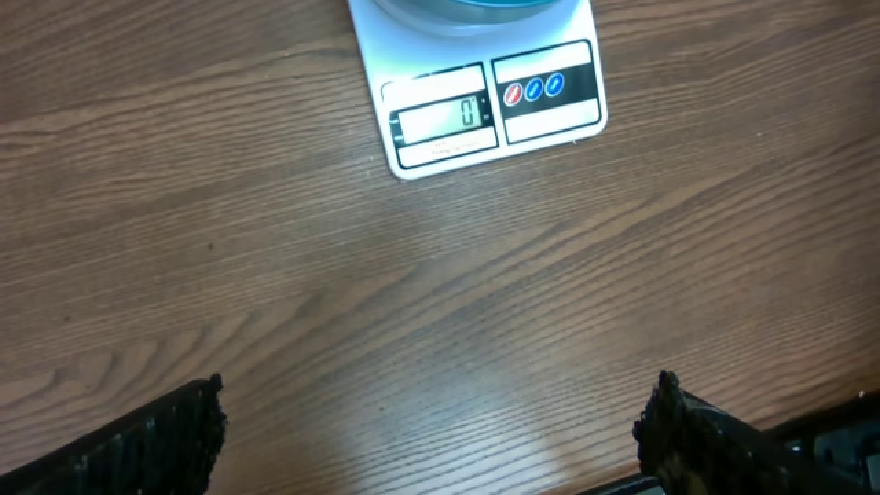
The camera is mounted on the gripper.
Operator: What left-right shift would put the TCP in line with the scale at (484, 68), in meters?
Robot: right 0.028 m
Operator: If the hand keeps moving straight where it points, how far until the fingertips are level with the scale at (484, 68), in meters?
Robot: 0.240 m
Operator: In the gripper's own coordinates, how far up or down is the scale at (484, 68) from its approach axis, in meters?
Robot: up 0.050 m
